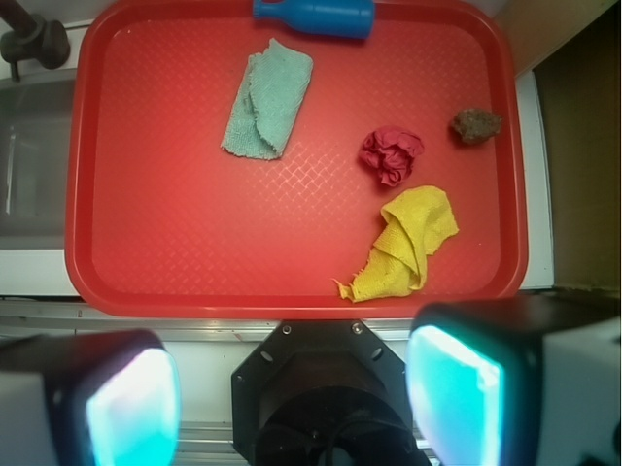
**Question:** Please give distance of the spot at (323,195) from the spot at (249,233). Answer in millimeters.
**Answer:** 74 mm

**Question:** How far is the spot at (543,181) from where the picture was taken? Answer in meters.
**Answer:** 0.293 m

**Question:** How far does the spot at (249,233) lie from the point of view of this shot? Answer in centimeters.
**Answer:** 28.5 cm

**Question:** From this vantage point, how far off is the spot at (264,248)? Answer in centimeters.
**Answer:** 28.4 cm

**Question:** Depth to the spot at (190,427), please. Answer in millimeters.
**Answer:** 281 mm

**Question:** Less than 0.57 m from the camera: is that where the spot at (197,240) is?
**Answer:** Yes

